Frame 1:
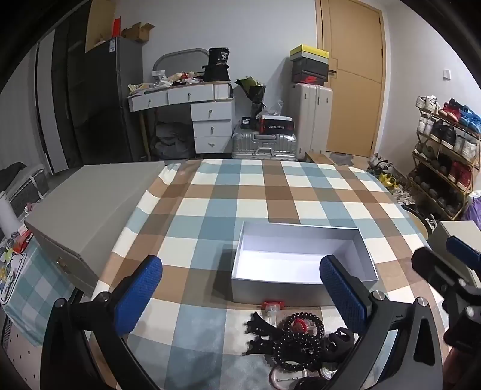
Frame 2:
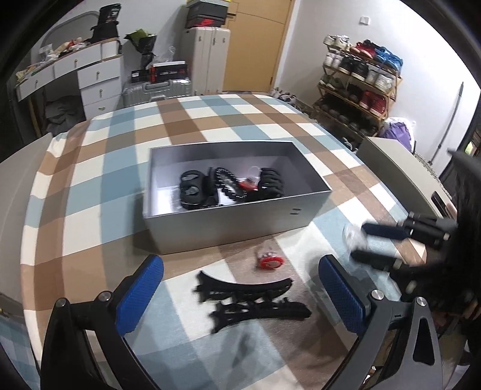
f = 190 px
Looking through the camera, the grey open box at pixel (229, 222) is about 6 in away.
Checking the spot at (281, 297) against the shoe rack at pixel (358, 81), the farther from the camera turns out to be the shoe rack at pixel (358, 81).
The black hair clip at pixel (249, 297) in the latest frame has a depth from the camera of 6 in.
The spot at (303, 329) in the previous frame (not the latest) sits 7 in from the camera.
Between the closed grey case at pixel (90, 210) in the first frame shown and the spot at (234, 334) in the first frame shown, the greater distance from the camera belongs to the closed grey case at pixel (90, 210) in the first frame shown.
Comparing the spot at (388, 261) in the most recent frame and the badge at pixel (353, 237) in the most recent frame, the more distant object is the badge at pixel (353, 237) in the most recent frame.
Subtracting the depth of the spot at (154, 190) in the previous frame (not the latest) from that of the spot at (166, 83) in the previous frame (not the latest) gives 31 in.
